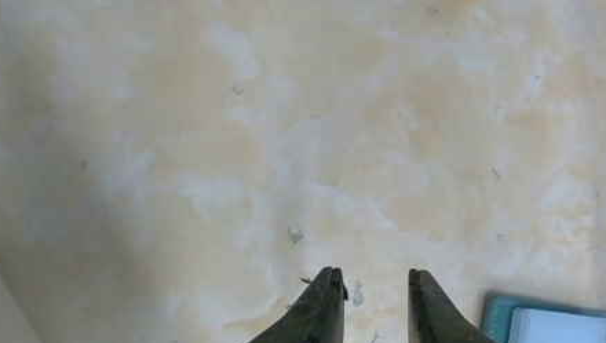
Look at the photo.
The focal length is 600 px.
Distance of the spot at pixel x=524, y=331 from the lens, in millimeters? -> 265 millimeters
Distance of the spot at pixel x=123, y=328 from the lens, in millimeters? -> 222 millimeters
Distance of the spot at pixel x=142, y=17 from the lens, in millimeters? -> 234 millimeters
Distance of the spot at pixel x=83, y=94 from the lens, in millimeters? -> 225 millimeters
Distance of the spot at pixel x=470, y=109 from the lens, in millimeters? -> 278 millimeters
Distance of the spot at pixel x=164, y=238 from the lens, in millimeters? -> 230 millimeters
